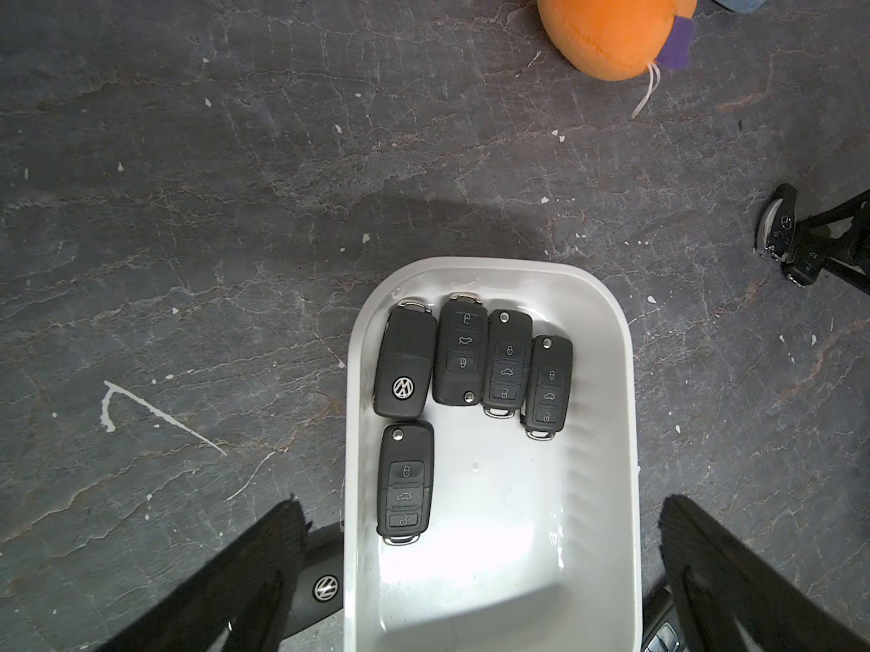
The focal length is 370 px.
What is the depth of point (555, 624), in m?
0.250
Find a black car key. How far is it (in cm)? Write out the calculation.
Pixel: (404, 470)
Edge pixels: (378, 481), (432, 484)
Apparent size = √((432 − 378)² + (484 − 481)²) = 54 px
Real size ≈ 3.2 cm
Depth = focal length × real size / apparent size = 370 × 3.2 / 54 = 21.9 cm
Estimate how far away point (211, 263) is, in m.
0.214
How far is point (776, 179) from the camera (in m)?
0.373
